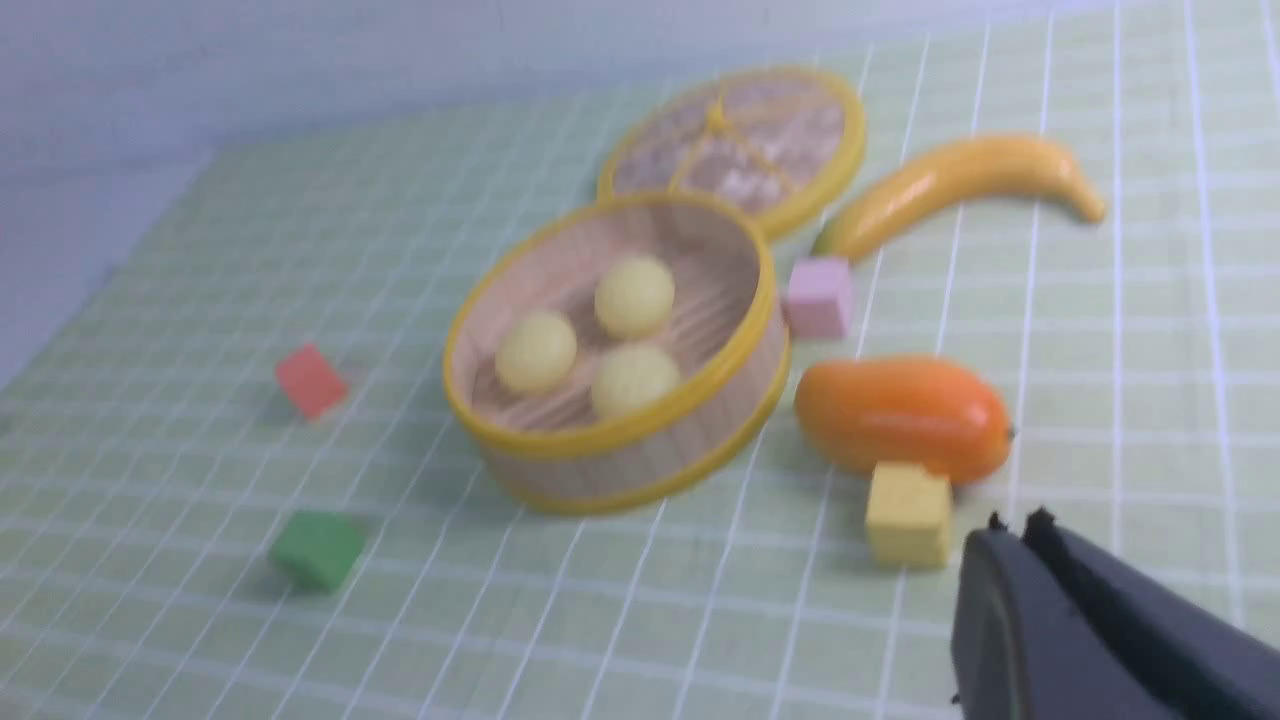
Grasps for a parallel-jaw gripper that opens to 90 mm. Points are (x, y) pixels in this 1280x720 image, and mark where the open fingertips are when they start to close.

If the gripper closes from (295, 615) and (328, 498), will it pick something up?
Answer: Yes

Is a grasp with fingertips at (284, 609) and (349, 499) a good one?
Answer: Yes

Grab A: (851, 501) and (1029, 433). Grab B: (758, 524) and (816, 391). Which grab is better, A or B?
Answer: A

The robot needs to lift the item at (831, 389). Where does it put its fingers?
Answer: [[850, 506], [1016, 419]]

